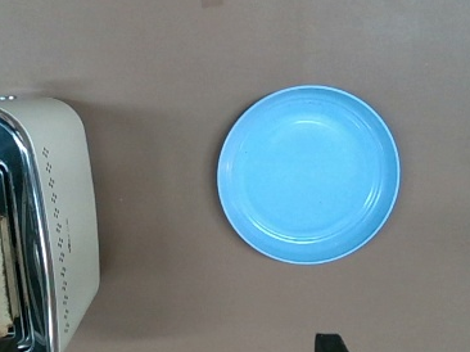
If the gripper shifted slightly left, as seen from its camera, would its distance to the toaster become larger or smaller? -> Smaller.
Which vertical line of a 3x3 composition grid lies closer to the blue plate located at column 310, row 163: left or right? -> Right.
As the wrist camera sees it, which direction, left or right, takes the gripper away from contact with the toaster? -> Right.
